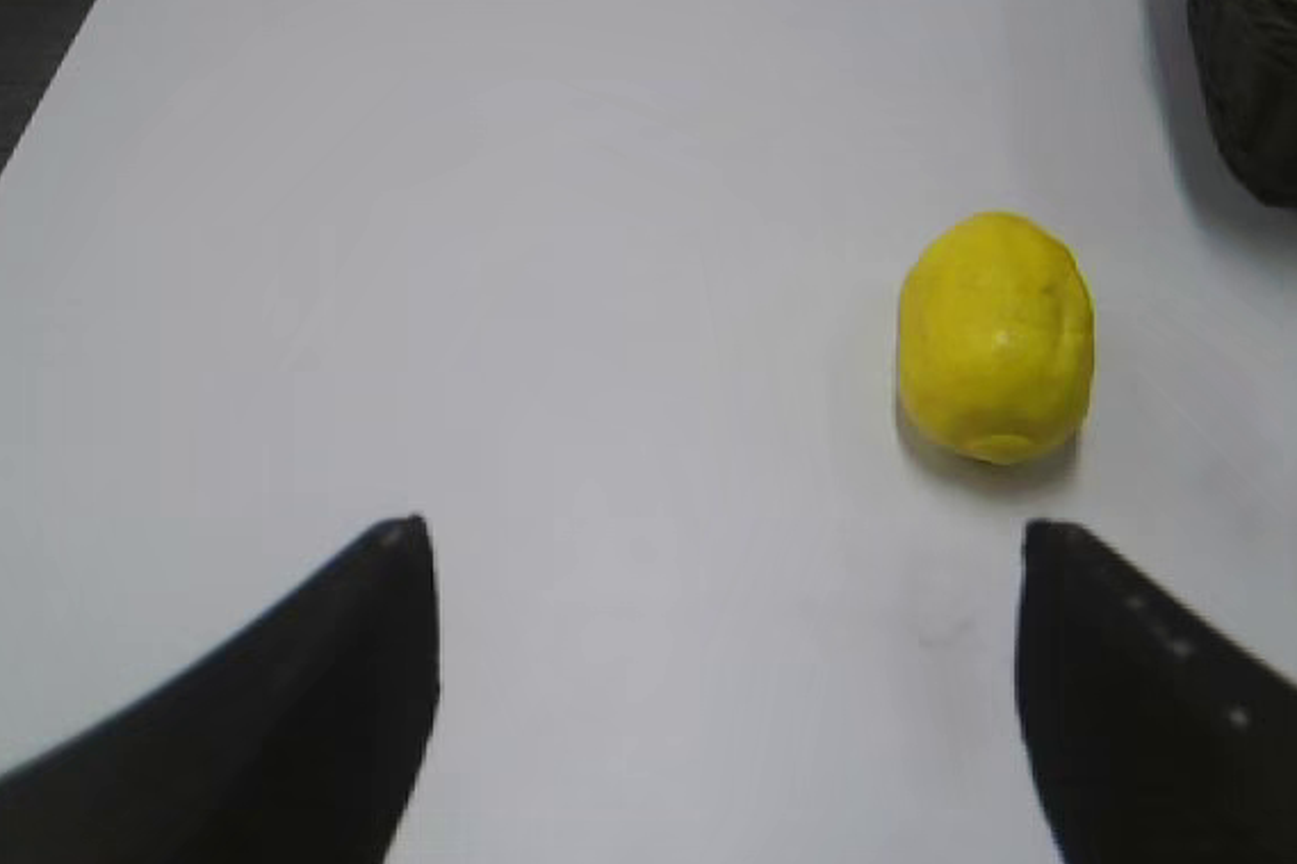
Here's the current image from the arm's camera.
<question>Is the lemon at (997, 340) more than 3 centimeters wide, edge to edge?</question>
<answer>yes</answer>
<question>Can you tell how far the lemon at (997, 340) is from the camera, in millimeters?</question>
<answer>roughly 338 millimeters</answer>
